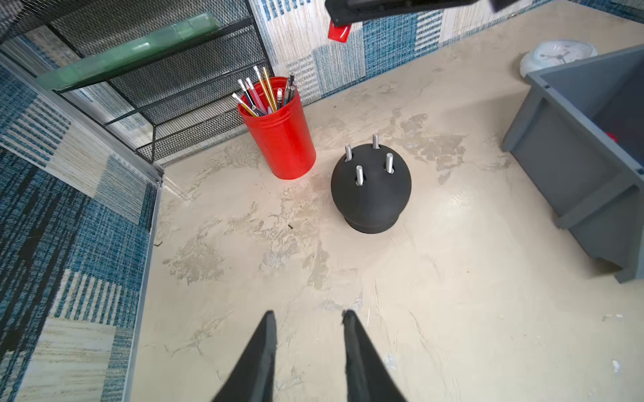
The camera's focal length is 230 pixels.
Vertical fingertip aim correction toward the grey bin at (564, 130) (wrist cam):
up
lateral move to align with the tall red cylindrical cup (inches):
left 2.2
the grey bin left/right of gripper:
right
